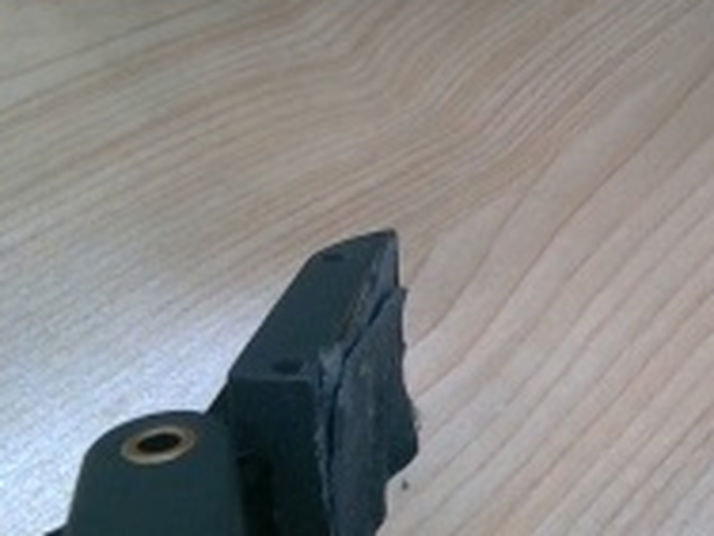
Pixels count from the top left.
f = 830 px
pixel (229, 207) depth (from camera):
17.8 centimeters
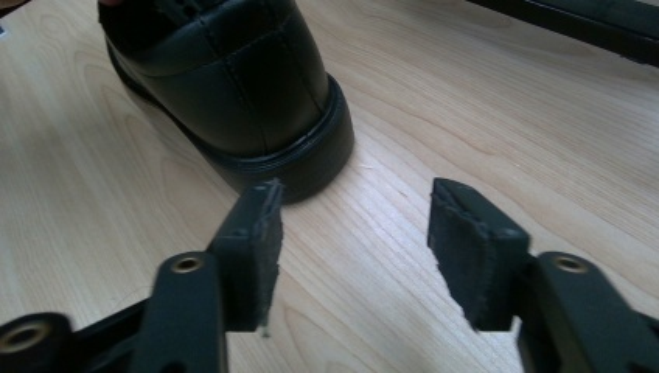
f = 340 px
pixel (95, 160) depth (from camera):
22.8 centimeters
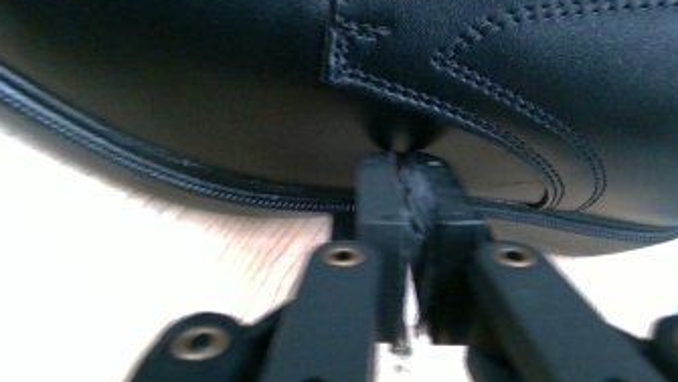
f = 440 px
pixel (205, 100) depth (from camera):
9.8 centimeters
